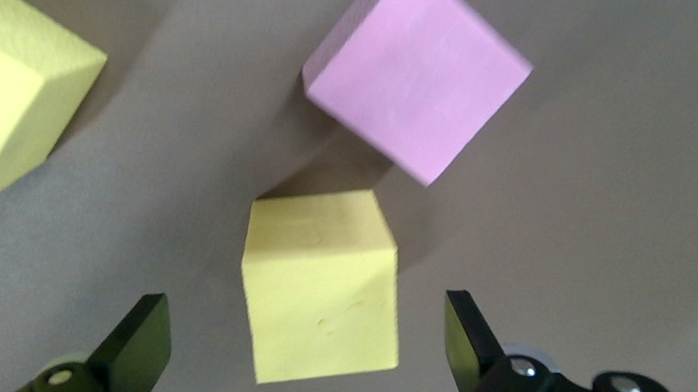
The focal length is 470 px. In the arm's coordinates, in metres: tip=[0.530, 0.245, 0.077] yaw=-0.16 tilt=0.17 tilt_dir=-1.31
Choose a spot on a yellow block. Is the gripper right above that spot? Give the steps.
Yellow block: pixel (319, 286)
Spot straight below the gripper: (306, 268)
Error right in the image ≈ 0.004 m
Error up in the image ≈ -0.008 m
Image right, in the arm's axes = (cos(yaw), sin(yaw)) = (cos(-0.16), sin(-0.16)) = (0.987, -0.159)
Image up, in the arm's axes = (-sin(yaw), cos(yaw)) = (0.159, 0.987)
Move = error right × image right + error up × image up = 0.004 × (0.987, -0.159) + (-0.008) × (0.159, 0.987) = (0.003, -0.009) m
New position = tip + move = (0.530, 0.245) + (0.003, -0.009) = (0.533, 0.236) m
Distance to move = √(0.003² + (-0.009)²) = 0.009 m
Lined up (within 0.02 m)? 0.009 < 0.02, so yes
